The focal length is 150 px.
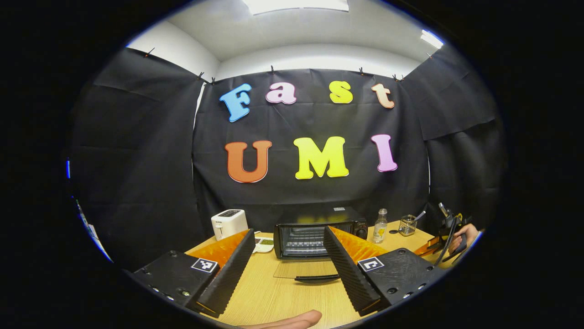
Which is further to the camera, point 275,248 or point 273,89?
point 273,89

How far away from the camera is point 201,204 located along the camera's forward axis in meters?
0.918

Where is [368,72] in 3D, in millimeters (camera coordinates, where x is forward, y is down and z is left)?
(997, -1061, -780)

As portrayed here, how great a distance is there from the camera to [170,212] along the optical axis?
2.197 ft

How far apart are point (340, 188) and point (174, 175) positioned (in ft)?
3.630

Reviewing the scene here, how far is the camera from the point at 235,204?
89.0 cm

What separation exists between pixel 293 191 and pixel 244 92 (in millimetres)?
931

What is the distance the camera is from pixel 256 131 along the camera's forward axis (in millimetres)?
960

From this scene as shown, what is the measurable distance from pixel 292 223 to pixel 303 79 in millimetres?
1164

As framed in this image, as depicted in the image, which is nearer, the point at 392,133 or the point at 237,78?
the point at 392,133

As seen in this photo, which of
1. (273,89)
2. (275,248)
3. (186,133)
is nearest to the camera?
(275,248)

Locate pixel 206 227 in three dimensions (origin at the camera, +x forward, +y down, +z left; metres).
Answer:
(0.900, 0.530, 0.639)

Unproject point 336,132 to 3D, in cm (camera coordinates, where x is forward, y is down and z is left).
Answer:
(95.0, -27.3, -32.6)

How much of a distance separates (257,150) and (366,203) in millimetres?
831

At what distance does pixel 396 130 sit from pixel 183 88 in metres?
1.706

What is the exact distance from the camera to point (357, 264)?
0.063m

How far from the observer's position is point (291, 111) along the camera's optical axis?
966mm

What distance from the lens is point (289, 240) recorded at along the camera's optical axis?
56.0 centimetres

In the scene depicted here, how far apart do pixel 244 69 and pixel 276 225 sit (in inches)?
69.58

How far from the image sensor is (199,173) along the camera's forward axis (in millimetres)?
922

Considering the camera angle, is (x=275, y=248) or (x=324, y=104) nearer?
(x=275, y=248)

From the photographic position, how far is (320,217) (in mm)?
515

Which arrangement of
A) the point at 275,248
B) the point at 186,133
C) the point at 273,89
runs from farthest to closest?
the point at 273,89 > the point at 186,133 > the point at 275,248
